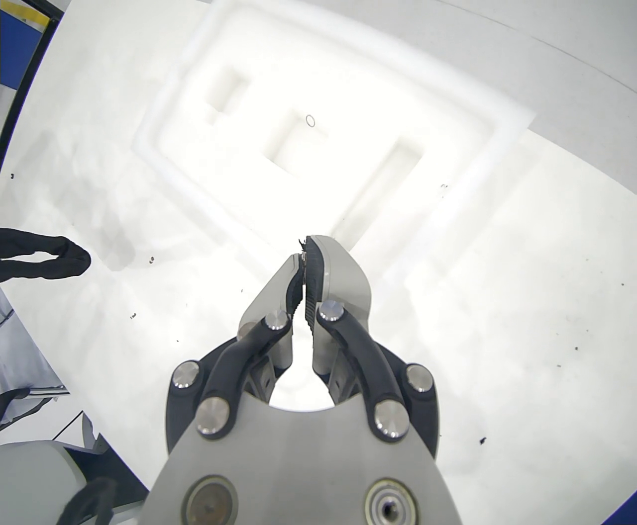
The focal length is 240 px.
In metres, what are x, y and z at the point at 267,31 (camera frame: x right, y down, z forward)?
(-0.035, -0.205, 0.206)

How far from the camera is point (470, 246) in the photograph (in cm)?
19.5

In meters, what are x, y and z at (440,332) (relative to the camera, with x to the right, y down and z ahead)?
(0.116, 0.067, 0.202)

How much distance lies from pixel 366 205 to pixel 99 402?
459mm

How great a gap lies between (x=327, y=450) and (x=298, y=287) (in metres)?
0.067

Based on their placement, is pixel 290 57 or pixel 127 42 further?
pixel 127 42

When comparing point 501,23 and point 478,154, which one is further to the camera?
point 501,23

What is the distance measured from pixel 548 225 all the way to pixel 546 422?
0.540 feet

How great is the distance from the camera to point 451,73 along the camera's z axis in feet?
0.516

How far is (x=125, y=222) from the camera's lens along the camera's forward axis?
31.1cm

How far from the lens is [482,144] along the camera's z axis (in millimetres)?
159

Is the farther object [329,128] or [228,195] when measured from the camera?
[228,195]

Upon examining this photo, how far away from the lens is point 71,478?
0.365 m

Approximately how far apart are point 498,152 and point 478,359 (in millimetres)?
165

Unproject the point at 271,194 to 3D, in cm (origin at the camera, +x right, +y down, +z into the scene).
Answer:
(-3.2, -5.4, 21.1)

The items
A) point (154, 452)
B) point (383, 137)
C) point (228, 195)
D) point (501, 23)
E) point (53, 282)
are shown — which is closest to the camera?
point (383, 137)

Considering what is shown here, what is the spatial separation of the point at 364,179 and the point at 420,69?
0.088 m

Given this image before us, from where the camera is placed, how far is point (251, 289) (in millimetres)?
256

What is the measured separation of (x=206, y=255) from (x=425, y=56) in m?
0.272

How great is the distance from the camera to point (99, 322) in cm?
32.9

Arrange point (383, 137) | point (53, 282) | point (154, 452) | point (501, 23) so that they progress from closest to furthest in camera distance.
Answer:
point (383, 137)
point (154, 452)
point (53, 282)
point (501, 23)

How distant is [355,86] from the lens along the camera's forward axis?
186 mm

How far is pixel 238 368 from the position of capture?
6.8 cm
